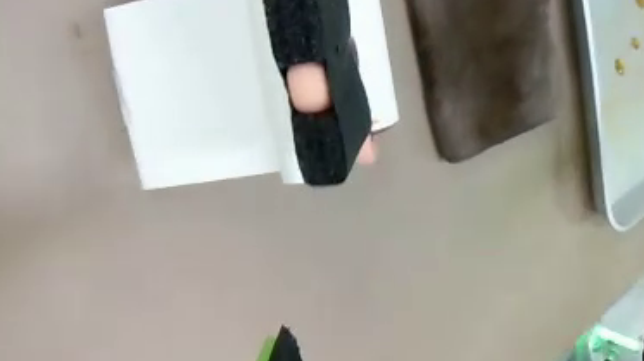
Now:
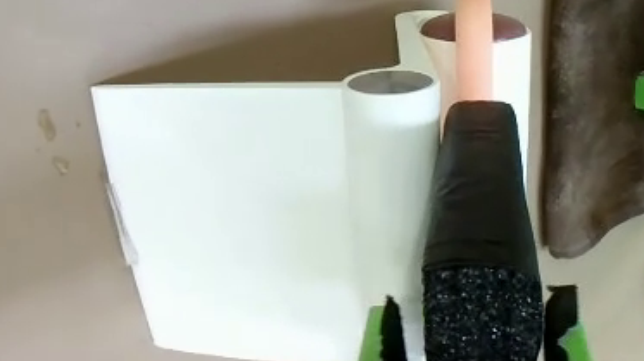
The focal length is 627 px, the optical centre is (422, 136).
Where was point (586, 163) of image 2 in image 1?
[458, 85]
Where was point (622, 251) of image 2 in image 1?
[523, 171]
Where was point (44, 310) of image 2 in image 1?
[70, 157]
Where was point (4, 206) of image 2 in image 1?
[49, 83]
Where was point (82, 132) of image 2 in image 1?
[97, 38]
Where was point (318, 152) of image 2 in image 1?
[233, 18]
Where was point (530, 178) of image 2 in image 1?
[417, 96]
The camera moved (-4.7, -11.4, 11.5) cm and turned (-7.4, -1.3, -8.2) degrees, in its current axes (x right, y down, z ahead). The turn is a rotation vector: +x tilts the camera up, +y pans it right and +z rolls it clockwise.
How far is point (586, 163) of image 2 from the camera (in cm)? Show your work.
Match in image 1: (458, 85)
Lens distortion: small
With the camera's turn undone = (458, 85) rotated by (7.4, 1.3, 8.2) degrees = (486, 9)
Disparity in y = 9 - 163 = -154 px
Pixels from centre = 9 - 136 = -127 px
Depth = (focal length * move down - pixels from centre * move ahead) / disparity = (627 * (-11.4) - (-127) * 11.5) / (-154) = (-7147.8 - (-1460.5)) / (-154) = -5687.3 / (-154) = 36.9 cm
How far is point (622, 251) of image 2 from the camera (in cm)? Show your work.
Match in image 1: (523, 171)
Lens distortion: too large to triangulate
Depth by eye ≈ 45.6 cm
